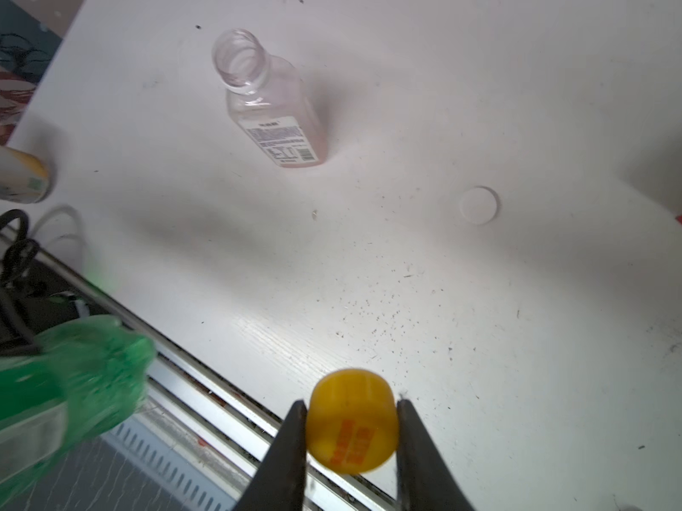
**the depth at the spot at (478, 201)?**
It's about 31.4 centimeters away.

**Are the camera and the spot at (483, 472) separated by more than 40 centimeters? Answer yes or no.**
no

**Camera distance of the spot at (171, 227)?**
Looks like 38.4 centimeters.

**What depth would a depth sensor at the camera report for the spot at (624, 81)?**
Depth: 30.3 centimeters.

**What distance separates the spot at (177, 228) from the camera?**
Roughly 38.2 centimeters.

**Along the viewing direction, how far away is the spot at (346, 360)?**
About 33.0 centimeters from the camera.

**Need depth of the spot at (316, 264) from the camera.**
Maybe 34.6 centimeters.

